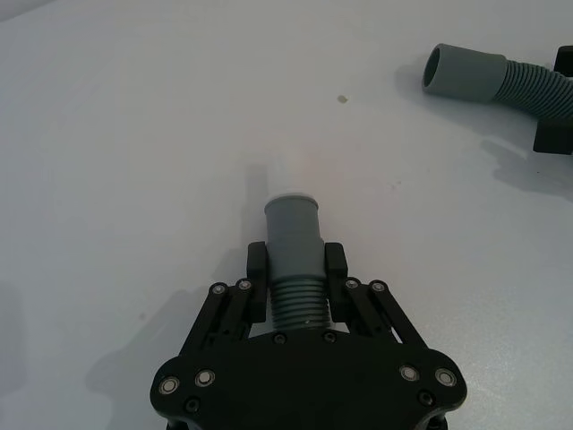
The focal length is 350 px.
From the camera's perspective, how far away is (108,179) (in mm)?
188

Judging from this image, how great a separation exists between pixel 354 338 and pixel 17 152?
20.1 cm

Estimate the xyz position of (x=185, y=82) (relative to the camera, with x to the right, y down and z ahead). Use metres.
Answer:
(-0.063, -0.084, 0.222)

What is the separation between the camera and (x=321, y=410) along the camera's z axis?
8.5 cm

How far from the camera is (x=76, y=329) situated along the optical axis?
15.6 cm

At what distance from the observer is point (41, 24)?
23.3cm

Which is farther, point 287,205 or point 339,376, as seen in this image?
point 287,205

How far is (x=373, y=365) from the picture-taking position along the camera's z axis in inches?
3.84

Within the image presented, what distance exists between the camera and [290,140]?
209mm

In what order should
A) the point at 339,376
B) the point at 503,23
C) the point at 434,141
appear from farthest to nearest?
the point at 503,23, the point at 434,141, the point at 339,376

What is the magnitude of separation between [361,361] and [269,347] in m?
0.027

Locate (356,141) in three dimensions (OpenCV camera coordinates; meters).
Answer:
(0.043, -0.045, 0.213)

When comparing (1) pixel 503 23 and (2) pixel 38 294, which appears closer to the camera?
(2) pixel 38 294

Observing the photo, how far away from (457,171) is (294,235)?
118 mm

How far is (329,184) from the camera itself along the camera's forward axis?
198 mm

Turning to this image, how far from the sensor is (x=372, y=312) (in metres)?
0.130

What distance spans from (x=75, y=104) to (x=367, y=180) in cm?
17.8

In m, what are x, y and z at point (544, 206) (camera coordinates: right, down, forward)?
(0.153, -0.006, 0.206)

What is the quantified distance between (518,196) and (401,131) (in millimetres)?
79

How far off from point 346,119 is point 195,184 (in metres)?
0.101

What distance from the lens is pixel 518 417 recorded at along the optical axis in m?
0.156

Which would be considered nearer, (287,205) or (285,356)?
(285,356)

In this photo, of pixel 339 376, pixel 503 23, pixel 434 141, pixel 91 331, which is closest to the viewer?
pixel 339 376
